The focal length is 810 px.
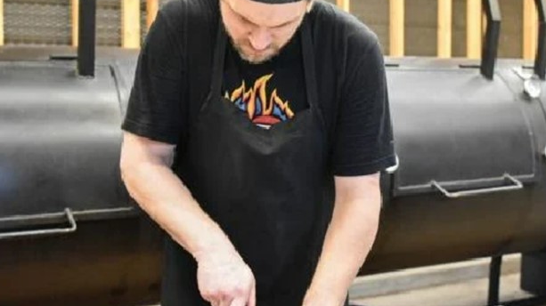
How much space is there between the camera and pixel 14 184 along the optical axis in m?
2.32

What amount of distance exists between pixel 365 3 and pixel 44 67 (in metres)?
3.01

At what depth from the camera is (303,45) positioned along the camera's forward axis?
1.64 m

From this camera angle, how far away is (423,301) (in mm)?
4256

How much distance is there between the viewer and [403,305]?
4.19 metres

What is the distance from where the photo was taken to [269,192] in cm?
172

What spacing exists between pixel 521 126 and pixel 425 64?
17.9 inches

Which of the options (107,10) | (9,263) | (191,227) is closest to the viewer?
(191,227)

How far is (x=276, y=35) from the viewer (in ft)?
4.86

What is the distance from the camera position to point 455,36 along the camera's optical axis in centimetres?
559

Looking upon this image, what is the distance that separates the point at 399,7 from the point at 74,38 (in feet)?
6.71

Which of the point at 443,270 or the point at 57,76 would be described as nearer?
the point at 57,76

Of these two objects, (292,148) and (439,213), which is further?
(439,213)

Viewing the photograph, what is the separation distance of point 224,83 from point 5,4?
9.76 ft

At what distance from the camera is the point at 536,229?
3362 mm

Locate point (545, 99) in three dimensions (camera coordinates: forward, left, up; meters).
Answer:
(3.30, -1.13, 0.22)

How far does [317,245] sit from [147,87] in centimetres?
52

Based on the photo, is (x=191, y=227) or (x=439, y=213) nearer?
(x=191, y=227)

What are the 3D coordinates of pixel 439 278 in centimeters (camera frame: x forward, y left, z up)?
(454, -94, -71)

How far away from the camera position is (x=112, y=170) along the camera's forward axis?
2.44m

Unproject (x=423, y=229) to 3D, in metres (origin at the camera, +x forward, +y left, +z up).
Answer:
(3.02, -0.56, -0.29)

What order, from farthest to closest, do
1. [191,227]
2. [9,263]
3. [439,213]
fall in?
[439,213] → [9,263] → [191,227]

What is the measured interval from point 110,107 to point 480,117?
1.40 metres
